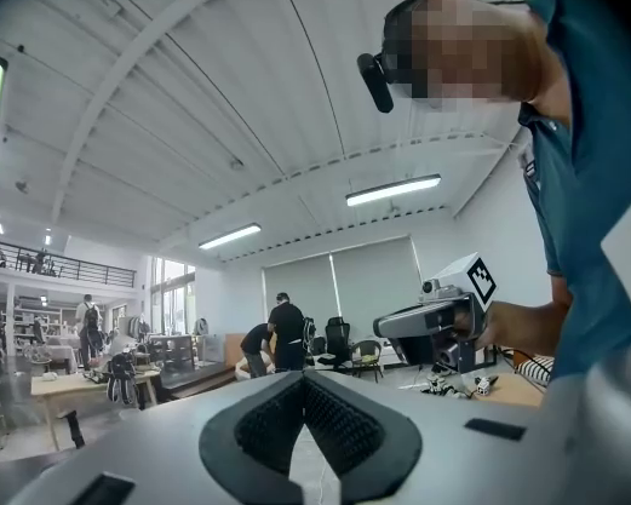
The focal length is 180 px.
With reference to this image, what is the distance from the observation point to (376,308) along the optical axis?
3585 millimetres

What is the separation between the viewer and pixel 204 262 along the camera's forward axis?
3919 millimetres

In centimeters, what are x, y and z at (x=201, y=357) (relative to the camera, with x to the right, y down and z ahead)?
(-287.9, 263.7, 364.2)

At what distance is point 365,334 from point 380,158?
3176 millimetres

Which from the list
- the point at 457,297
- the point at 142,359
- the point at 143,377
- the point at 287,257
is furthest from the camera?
the point at 287,257

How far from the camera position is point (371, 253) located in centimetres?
384.1

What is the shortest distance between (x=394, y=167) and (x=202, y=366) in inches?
213.05

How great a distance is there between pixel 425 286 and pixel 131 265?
7107 mm

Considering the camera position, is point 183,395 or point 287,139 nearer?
point 287,139

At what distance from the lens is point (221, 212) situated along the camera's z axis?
2.421 m

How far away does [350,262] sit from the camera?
393.4 centimetres

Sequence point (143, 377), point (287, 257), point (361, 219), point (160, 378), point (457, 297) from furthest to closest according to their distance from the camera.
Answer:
point (287, 257) → point (361, 219) → point (160, 378) → point (143, 377) → point (457, 297)

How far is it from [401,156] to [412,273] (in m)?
2.362

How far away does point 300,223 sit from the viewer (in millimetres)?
3409

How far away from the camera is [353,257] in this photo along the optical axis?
3941 mm

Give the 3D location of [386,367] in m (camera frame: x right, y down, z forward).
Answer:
(1.417, 2.154, 2.998)

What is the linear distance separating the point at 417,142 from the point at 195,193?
2701 millimetres

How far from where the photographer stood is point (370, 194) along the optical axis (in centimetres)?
210.2

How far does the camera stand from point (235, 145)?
1.580m

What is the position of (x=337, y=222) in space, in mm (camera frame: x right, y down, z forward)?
(428, -596, 3601)

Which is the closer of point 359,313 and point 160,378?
point 160,378

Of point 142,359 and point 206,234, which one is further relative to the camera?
point 206,234

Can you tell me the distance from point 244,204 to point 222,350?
3780 mm
